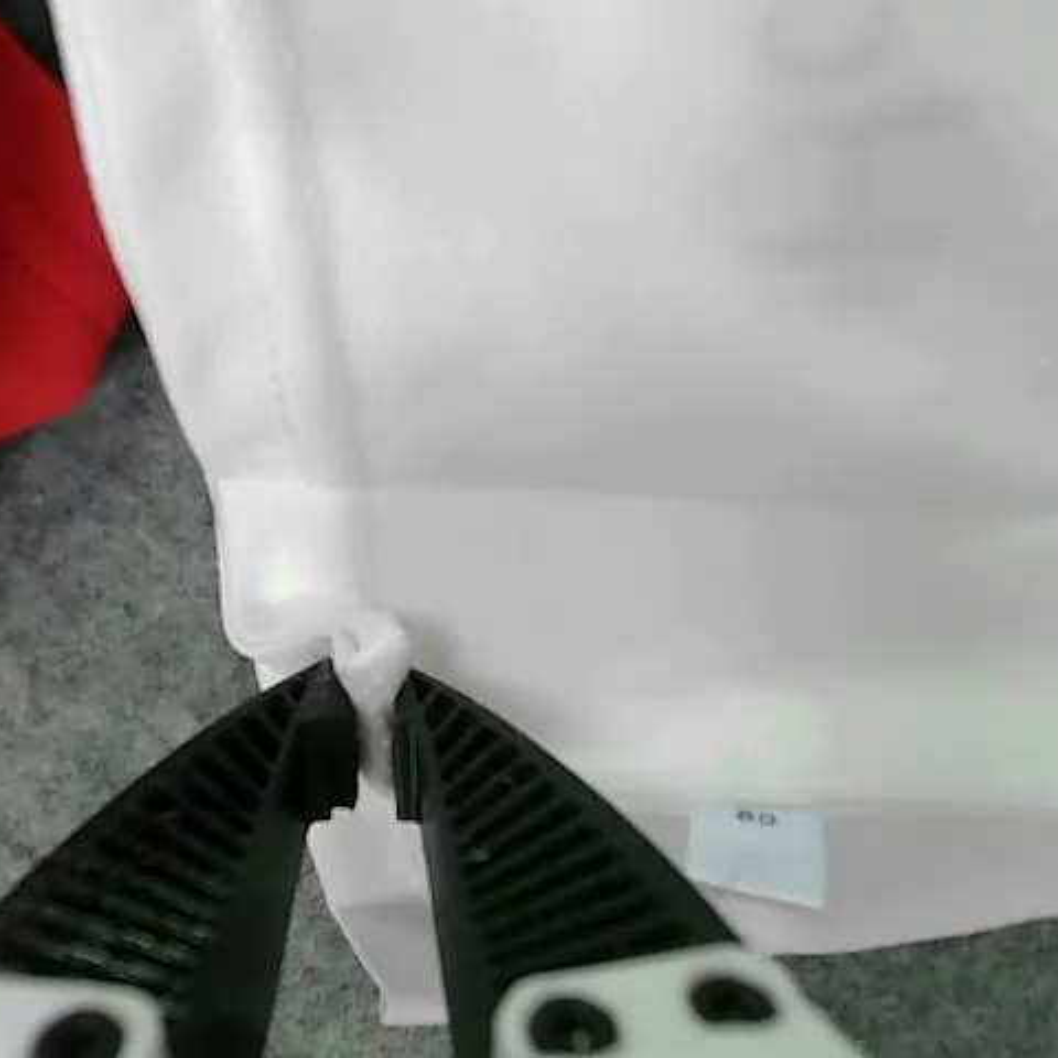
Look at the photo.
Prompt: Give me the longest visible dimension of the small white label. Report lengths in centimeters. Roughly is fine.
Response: 2

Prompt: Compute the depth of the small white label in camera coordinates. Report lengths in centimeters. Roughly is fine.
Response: 14

